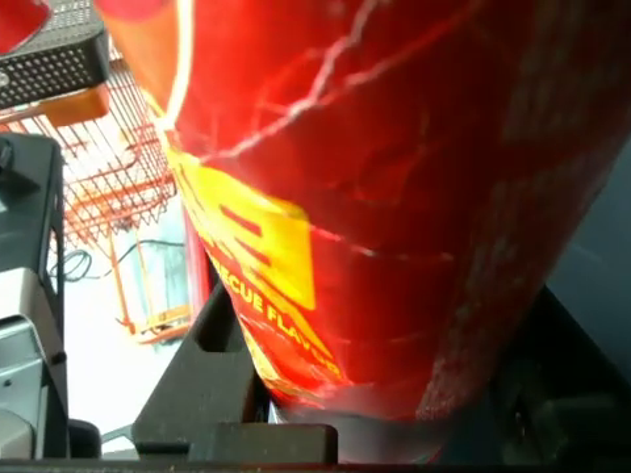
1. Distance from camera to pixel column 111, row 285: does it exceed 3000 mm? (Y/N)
N
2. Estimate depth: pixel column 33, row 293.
37.4 cm
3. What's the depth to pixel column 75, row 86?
63.3 cm
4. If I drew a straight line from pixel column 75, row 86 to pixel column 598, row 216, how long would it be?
67.5 cm
